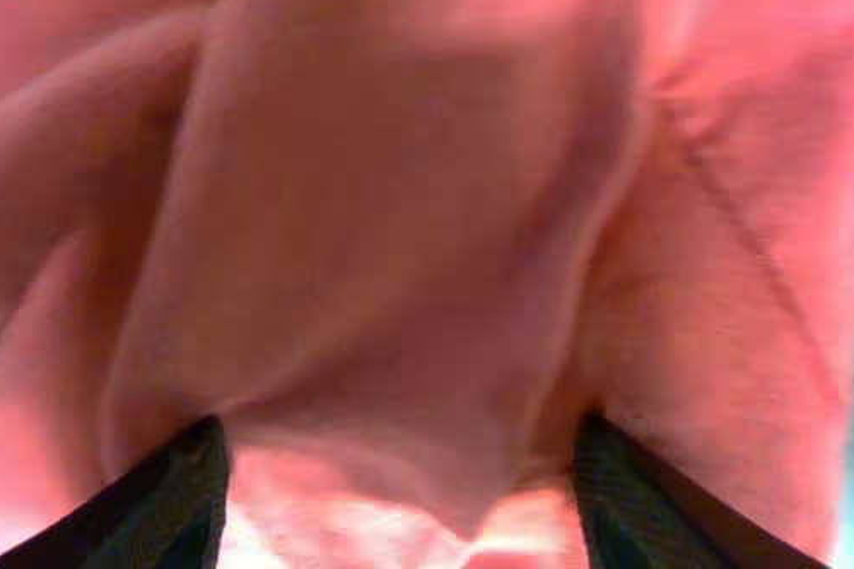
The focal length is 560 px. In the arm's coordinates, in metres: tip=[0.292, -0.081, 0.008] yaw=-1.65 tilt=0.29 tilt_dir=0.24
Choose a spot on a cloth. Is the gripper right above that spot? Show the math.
Cloth: pixel (395, 207)
Going straight down, the gripper lands at: (399, 441)
Error right in the image ≈ 0.000 m
Error up in the image ≈ 0.043 m
Image right, in the arm's axes = (cos(yaw), sin(yaw)) = (cos(-1.65), sin(-1.65)) = (-0.079, -0.997)
Image up, in the arm's axes = (-sin(yaw), cos(yaw)) = (0.997, -0.079)
Move = error right · image right + error up · image up = 0.000 · (-0.079, -0.997) + 0.043 · (0.997, -0.079) = (0.043, -0.003) m
Target = tip + move = (0.292, -0.081) + (0.043, -0.003) = (0.335, -0.084) m
Distance to move = √(0.043² + (-0.003)²) = 0.043 m
Lined up (within 0.02 m)? 0.043 ≥ 0.02, so no
